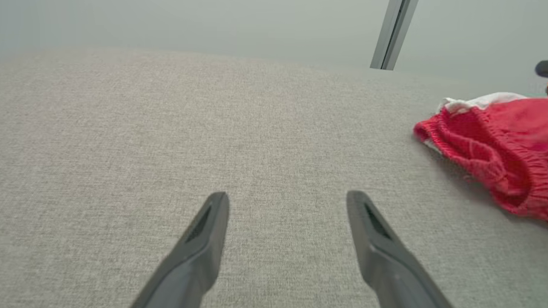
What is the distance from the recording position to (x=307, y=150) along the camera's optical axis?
0.248m

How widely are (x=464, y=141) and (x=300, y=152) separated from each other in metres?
0.131

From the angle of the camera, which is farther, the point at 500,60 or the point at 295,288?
the point at 500,60

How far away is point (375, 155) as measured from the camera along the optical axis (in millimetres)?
248

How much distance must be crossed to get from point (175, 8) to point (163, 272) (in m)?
0.740

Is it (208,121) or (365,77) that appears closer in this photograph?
(208,121)

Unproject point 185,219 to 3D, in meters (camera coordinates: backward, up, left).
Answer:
(-0.185, -0.041, 0.055)

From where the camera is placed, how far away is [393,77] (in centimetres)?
41.3

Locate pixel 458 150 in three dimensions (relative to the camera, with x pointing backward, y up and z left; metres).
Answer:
(-0.231, 0.003, -0.150)

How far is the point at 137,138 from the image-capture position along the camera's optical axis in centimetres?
24.7

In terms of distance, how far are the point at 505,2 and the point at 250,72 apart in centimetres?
69.4

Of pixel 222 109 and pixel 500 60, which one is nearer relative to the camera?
pixel 222 109

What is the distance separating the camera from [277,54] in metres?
0.747

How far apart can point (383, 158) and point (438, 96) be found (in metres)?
0.184

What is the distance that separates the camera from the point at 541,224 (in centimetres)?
20.2

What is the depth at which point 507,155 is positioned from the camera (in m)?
0.205

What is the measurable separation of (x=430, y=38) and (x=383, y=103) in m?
0.535

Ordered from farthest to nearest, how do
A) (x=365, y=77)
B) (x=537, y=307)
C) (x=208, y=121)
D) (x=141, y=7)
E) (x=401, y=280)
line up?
(x=141, y=7) → (x=365, y=77) → (x=208, y=121) → (x=537, y=307) → (x=401, y=280)

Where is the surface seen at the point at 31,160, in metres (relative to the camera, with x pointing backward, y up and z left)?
(-0.220, -0.005, 0.175)

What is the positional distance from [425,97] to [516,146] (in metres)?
0.167

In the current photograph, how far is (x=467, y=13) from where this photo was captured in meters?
0.692

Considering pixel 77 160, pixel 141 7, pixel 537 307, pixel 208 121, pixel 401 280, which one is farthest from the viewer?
pixel 141 7

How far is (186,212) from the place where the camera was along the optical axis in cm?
18.9
